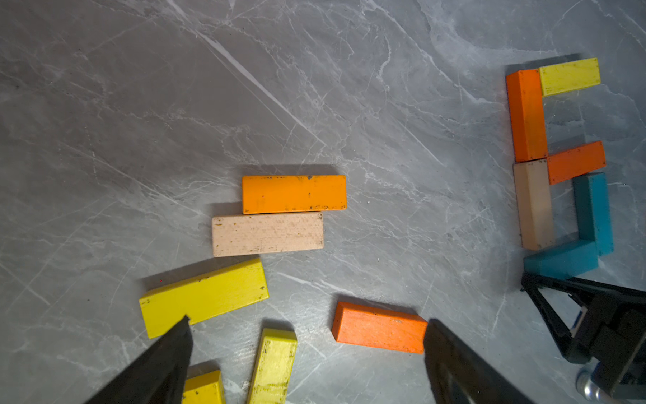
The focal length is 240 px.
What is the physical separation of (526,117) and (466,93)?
0.228 ft

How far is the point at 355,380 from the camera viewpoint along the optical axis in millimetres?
232

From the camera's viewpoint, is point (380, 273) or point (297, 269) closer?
point (297, 269)

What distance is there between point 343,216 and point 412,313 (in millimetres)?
117

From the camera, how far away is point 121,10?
17.1cm

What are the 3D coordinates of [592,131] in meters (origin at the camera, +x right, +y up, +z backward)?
(0.327, 0.081, -0.311)

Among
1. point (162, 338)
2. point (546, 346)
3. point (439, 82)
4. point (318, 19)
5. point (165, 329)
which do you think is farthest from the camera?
point (546, 346)

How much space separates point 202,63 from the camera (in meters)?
0.188

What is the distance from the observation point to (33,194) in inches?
6.23

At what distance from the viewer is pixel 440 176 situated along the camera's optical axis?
0.825 ft

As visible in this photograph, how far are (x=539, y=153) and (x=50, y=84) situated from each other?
44.0 cm

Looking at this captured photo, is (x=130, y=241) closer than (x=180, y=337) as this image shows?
No

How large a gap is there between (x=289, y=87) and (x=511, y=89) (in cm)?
24.3

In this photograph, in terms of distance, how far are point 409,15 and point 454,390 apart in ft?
0.921

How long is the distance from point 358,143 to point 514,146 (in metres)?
0.187

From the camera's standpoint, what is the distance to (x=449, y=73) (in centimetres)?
25.3

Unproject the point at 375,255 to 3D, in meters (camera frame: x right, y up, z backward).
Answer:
(0.048, -0.048, -0.233)

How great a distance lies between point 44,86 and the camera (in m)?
0.158

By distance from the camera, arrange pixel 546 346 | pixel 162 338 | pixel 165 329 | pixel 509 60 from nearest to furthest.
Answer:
pixel 162 338, pixel 165 329, pixel 509 60, pixel 546 346

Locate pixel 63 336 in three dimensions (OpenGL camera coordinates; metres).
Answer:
(-0.188, -0.091, -0.165)

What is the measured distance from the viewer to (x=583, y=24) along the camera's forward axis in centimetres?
30.6

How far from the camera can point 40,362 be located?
0.162 meters

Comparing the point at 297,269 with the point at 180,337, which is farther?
the point at 297,269
